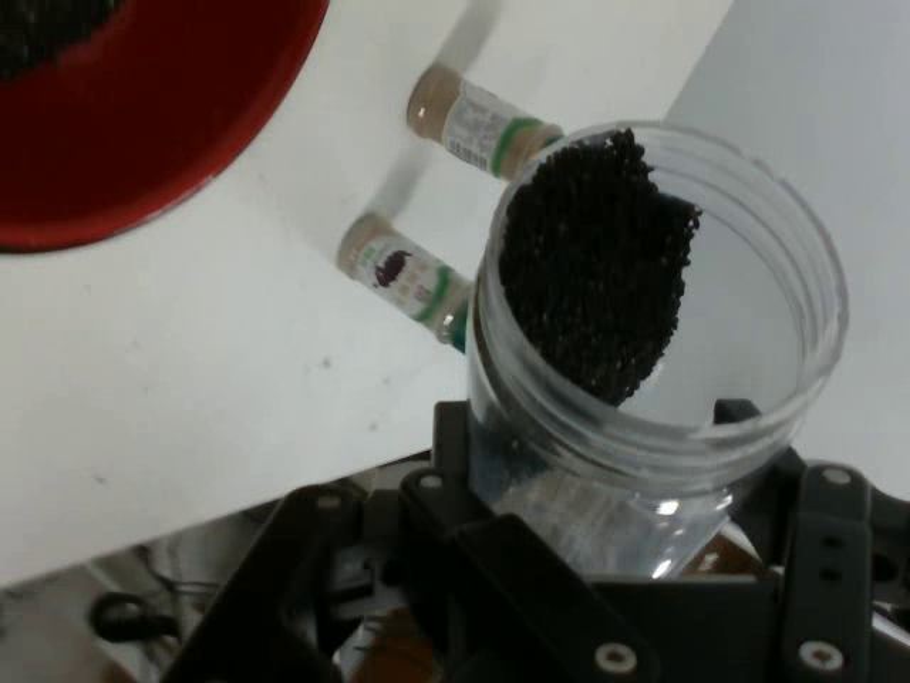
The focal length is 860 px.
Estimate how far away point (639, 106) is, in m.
0.748
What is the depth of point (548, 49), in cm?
53.9
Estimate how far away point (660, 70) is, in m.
0.742
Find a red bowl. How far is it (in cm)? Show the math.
Pixel: (115, 128)
Opposite edges: (101, 30), (202, 182)
Size in the image = sqrt((202 - 101)^2 + (182 - 30)^2) = 182 px
Real size ≈ 5.3 cm
Distance from the camera = focal length * real size / size in the image = 860 * 5.3 / 182 = 25.0 cm
